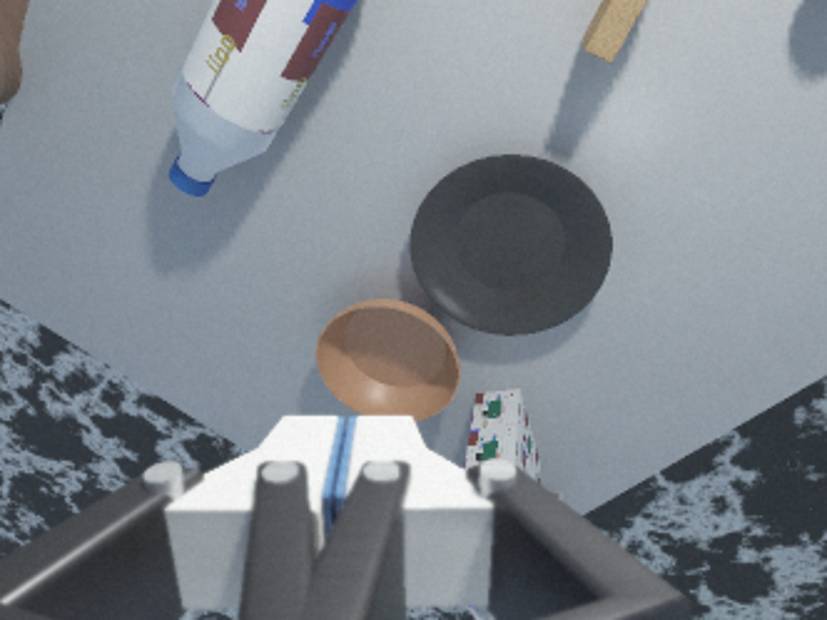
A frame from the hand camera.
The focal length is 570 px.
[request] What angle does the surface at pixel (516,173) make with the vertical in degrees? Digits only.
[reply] 61
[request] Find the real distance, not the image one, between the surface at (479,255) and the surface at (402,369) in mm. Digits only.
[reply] 137
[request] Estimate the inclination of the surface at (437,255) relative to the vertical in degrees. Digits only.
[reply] 61
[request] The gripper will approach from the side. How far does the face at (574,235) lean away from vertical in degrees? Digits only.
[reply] 63
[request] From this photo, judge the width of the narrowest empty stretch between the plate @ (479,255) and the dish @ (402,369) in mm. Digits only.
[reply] 9
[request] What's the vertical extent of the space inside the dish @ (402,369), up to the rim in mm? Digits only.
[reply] 31
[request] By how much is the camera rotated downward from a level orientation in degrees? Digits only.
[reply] 56
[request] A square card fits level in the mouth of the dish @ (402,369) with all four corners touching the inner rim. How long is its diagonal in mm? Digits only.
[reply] 122
